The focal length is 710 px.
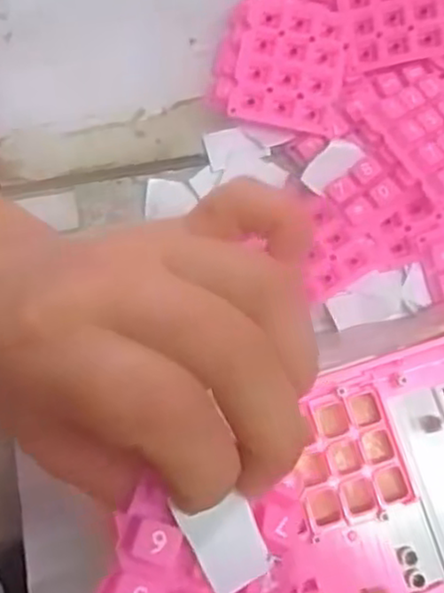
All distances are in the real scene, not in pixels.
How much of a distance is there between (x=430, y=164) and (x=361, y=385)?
0.339 feet

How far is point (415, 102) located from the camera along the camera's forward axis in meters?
0.324

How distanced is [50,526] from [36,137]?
7.12 inches

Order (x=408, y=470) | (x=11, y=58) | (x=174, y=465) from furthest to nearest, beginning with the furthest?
(x=11, y=58) > (x=408, y=470) > (x=174, y=465)

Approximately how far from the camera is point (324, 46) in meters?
0.326

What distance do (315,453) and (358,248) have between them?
0.320ft

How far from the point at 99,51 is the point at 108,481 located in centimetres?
23.8

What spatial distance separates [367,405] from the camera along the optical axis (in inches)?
11.76

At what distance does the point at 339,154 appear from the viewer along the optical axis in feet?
1.074

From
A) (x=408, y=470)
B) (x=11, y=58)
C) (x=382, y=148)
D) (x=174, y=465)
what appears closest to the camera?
(x=174, y=465)

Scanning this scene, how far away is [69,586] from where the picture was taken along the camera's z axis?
31.6cm

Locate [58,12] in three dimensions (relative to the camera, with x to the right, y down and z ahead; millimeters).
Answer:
(-87, -151, 368)

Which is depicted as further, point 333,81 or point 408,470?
point 333,81

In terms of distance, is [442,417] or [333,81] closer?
[442,417]

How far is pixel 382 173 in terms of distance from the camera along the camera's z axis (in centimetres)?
32.5

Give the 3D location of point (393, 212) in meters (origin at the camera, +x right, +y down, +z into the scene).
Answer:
(0.081, -0.040, 0.329)

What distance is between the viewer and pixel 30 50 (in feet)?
1.189

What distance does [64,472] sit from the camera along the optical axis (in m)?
0.212

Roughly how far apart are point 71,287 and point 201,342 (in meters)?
0.039

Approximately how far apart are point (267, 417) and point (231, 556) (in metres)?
0.042

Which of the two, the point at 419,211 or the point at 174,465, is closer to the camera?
the point at 174,465

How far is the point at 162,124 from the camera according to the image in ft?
1.137

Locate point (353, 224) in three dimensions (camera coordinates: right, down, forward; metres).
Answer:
(0.062, -0.034, 0.330)
